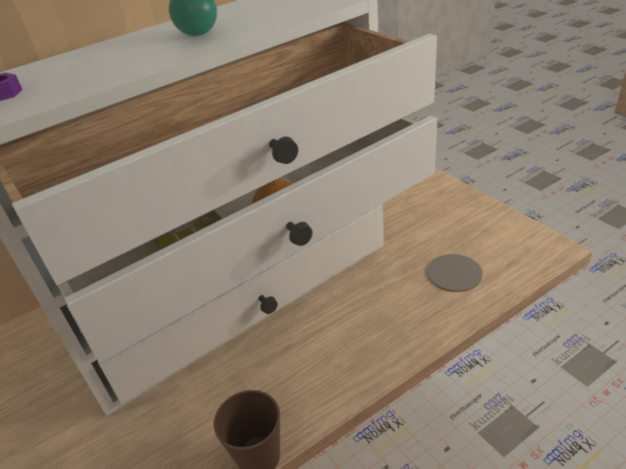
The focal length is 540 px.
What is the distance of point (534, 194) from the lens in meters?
2.461

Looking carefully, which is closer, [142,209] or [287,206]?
[142,209]

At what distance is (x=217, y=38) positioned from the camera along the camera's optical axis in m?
0.643

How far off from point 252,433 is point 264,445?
89 mm

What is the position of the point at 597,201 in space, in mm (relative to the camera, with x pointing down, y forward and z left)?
(-146, 2375, -1250)

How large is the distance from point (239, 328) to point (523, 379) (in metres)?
1.226

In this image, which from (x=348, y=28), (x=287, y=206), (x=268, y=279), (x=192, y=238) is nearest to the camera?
(x=192, y=238)

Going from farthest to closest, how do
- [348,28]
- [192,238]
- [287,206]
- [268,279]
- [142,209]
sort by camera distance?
[268,279], [348,28], [287,206], [192,238], [142,209]

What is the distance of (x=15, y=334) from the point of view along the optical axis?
894mm

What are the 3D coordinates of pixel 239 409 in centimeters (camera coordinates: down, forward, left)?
(21.7, 66.7, 9.1)

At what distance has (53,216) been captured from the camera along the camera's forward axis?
44.6 cm

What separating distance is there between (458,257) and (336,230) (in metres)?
0.226

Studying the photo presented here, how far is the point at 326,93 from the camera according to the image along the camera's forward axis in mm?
565

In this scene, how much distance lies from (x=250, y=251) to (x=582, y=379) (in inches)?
58.76

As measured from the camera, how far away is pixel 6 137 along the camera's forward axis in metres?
0.515

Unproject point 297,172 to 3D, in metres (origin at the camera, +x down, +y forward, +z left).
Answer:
(-0.089, 0.775, 0.022)

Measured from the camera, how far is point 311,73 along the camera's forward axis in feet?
2.442

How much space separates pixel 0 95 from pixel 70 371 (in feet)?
1.454

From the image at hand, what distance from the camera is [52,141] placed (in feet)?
1.886

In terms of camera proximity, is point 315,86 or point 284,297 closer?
point 315,86

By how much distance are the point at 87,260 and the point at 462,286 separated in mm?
592

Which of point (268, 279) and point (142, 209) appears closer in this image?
point (142, 209)

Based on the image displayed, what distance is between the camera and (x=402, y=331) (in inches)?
32.15
